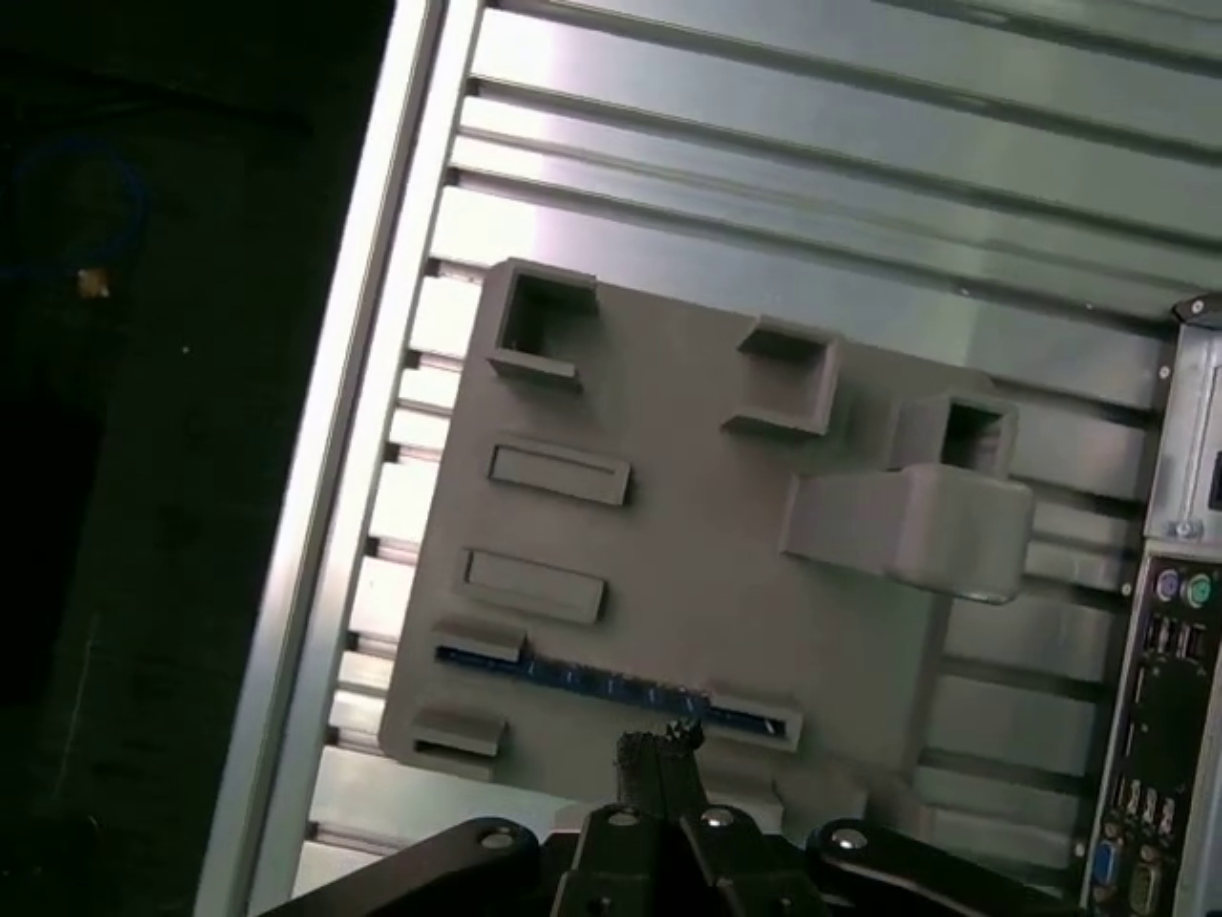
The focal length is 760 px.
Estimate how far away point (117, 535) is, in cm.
110.9
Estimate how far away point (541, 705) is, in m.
0.31
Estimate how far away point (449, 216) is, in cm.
31.9
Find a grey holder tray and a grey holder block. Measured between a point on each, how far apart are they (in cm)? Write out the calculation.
Grey holder tray: at (718, 516), depth ≈ 30.9 cm
Grey holder block: at (927, 526), depth ≈ 17.2 cm
Offset across the image ≈ 2.8 cm
Depth offset = 30.9 - 17.2 = 13.7 cm
Distance = sqrt(offset across the image^2 + depth offset^2) = sqrt(2.8^2 + 13.7^2) = 14.0 cm
